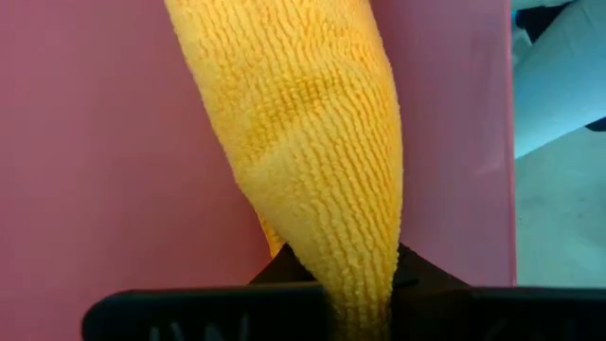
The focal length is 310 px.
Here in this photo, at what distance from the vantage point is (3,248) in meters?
0.102

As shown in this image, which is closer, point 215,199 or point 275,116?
point 275,116

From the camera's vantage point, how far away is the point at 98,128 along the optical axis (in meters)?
0.109

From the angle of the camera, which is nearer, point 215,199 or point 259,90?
point 259,90

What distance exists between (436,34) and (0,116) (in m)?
0.170

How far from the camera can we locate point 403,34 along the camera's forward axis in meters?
0.132

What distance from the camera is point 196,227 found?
0.384 feet

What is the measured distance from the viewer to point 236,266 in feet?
0.391

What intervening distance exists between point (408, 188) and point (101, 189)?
12.1cm

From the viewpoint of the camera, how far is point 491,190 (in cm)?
14.2

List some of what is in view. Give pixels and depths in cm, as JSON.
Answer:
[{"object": "orange towel roll", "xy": [365, 275], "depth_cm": 6.5}]

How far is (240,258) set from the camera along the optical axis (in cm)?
11.9

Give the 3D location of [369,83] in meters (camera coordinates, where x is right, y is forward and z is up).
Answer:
(0.016, 0.075, 0.022)

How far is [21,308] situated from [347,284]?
11.5 cm

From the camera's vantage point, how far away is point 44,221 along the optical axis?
105mm

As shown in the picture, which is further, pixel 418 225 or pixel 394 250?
pixel 418 225

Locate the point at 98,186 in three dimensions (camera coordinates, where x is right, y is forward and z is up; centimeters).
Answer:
(-7.4, 10.9, -0.4)

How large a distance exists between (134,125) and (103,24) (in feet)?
0.121
